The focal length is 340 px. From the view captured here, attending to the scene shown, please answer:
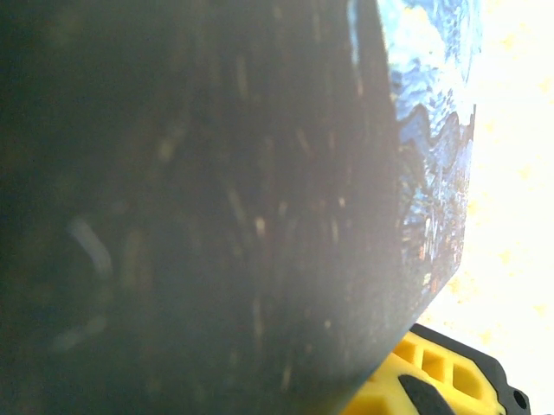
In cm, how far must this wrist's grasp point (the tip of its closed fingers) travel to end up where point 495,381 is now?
9.1

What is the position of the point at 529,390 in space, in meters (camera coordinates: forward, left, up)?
(0.535, -0.406, -0.289)

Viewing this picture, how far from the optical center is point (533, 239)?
539 millimetres

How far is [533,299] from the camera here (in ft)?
1.758

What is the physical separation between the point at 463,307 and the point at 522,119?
12.96 inches

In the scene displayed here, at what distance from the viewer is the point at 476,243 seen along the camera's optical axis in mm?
580

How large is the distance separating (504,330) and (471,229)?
0.563 ft

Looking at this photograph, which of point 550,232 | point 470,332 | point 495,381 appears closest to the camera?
point 495,381

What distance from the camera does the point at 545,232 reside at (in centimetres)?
53.2

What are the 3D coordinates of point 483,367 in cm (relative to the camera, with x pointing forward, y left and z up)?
(12.7, -7.9, -6.0)

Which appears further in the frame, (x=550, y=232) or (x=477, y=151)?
(x=477, y=151)

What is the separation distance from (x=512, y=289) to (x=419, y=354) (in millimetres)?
552

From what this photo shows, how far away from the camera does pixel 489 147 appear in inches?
22.71

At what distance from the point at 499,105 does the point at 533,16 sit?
14.3cm

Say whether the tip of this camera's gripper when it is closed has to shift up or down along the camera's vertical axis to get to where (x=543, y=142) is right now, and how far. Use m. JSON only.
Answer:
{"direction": "up", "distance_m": 0.141}

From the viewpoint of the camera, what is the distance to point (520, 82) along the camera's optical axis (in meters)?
0.557

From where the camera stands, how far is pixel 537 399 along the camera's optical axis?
1.737ft

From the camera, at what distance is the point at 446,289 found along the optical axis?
0.601 metres

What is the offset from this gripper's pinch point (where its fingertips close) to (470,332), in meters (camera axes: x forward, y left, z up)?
(0.486, -0.338, -0.179)

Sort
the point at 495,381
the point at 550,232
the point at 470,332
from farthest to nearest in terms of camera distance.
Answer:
the point at 470,332 > the point at 550,232 > the point at 495,381

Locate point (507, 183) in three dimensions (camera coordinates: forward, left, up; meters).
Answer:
(0.561, -0.390, 0.041)

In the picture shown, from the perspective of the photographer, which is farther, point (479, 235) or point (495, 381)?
point (479, 235)

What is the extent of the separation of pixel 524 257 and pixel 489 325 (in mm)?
127

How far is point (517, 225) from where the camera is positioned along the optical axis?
21.72 inches

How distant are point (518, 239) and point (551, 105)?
0.220 m
